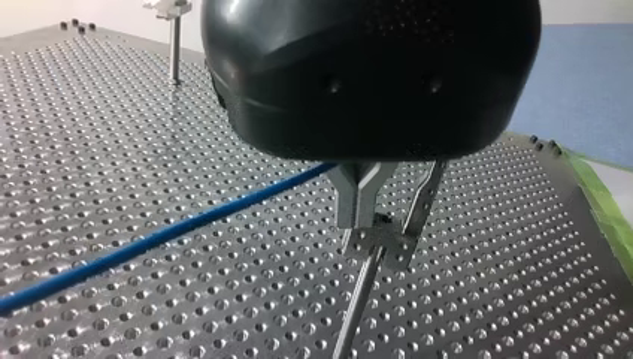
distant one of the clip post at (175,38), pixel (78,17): pixel (78,17)
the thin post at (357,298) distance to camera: 22.1cm
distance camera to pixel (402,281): 35.8cm
